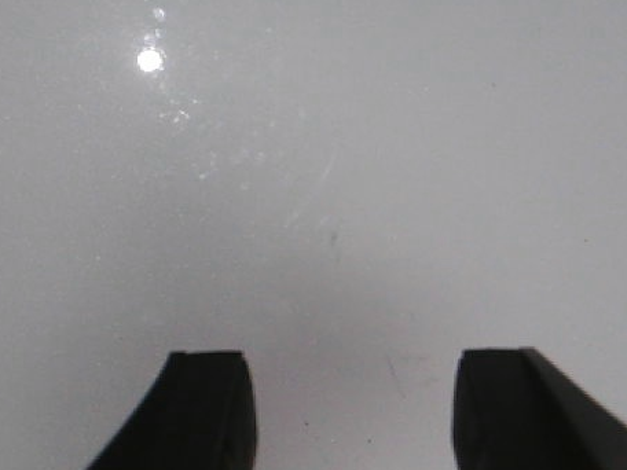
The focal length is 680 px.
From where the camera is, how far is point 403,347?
273mm

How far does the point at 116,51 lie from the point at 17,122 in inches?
2.09

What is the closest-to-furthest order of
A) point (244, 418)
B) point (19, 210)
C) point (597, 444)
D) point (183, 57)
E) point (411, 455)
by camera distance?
point (597, 444) < point (244, 418) < point (411, 455) < point (19, 210) < point (183, 57)

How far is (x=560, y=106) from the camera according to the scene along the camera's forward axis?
308mm

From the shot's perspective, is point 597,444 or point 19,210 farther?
point 19,210

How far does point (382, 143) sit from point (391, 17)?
0.217ft

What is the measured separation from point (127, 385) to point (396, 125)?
0.16 meters

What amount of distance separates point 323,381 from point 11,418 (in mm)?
118

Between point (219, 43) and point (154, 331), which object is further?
point (219, 43)

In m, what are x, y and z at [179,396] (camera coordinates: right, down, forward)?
(-0.019, 0.023, 0.098)

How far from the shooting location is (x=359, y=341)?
274 mm

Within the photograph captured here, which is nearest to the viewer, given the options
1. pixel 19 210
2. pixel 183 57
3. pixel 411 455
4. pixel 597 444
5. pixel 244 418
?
pixel 597 444

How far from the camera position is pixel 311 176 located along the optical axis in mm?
294

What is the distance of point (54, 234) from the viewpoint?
0.28 meters

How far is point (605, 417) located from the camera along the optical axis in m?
0.09

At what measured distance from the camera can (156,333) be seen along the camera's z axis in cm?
27.3

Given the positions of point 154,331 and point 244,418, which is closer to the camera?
point 244,418

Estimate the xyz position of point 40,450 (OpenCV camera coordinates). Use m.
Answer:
(-0.101, 0.080, 0.260)

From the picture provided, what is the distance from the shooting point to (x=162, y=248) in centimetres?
28.3

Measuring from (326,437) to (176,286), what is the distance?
85 millimetres

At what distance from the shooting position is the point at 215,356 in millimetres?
108

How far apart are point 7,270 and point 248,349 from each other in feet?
0.34

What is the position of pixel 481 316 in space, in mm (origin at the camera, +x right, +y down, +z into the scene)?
(69, 34, 278)
